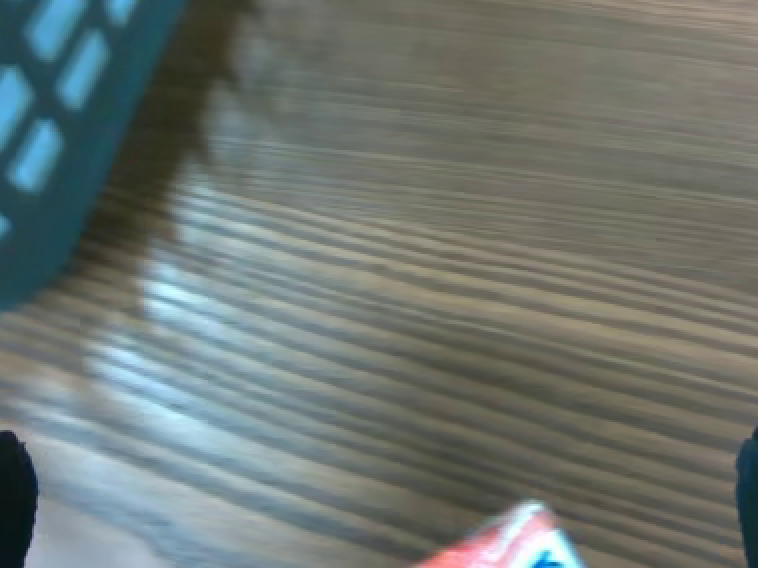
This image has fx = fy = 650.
the packet forward distance from tips along the approach axis: 0.037 m.
TCP correction for the packet: Right 0.028 m; down 0.068 m.
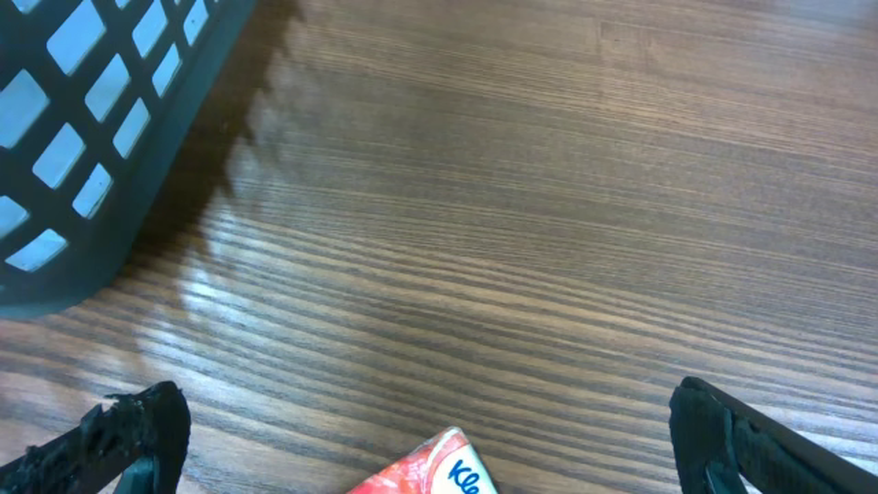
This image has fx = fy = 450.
the packet forward distance from tips along the approach axis: 0.039 m.
TCP correction for the packet: Right 0.001 m; down 0.070 m.
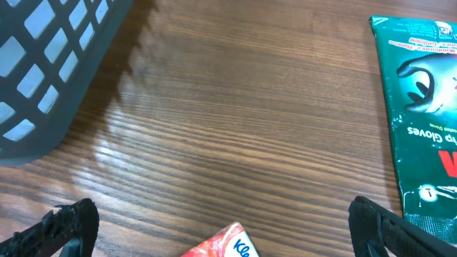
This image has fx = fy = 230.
the packet at pixel column 416, row 42 forward distance from tips along the approach axis: 0.246 m.
TCP correction for the packet at pixel column 416, row 42: Right 0.243 m; up 0.043 m.
